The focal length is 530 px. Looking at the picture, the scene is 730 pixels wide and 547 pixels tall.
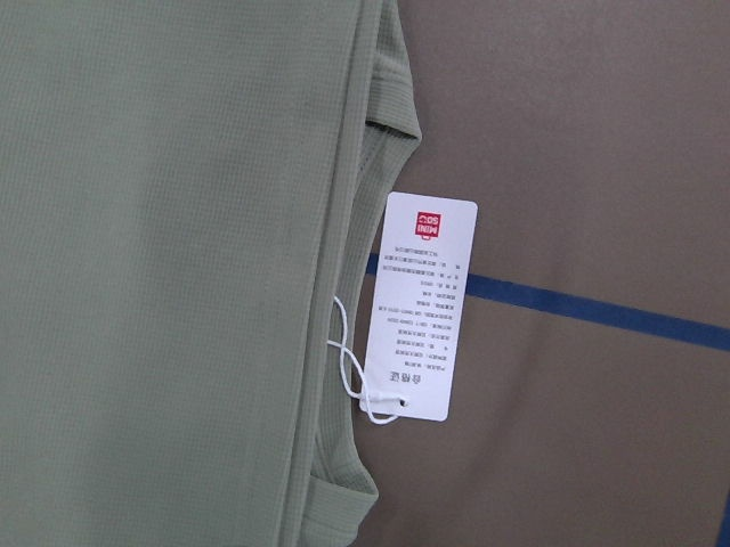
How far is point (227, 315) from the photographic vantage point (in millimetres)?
235

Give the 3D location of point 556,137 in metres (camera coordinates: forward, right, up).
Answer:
(0.233, 0.084, 0.059)

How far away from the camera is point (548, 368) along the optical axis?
0.780 feet

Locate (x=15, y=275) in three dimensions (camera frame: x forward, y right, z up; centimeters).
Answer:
(23.5, -15.7, -0.2)

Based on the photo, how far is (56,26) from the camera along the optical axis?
0.231m

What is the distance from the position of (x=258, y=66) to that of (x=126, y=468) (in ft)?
0.620

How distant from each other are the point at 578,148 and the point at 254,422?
0.616 ft

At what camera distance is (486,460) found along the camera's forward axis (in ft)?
0.788

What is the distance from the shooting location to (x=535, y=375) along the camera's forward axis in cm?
23.8

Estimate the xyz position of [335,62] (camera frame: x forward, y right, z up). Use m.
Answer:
(0.227, -0.013, 0.091)

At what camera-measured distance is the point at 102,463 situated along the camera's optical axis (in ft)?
0.782

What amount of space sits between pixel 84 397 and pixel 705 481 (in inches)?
11.18

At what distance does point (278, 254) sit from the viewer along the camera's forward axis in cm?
23.2

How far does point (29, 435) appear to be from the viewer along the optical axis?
0.787 ft

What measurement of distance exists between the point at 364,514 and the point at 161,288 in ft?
0.451

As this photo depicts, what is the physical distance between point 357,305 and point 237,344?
5.6cm

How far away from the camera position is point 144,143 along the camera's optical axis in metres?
0.232

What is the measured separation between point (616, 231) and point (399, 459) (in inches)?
5.57
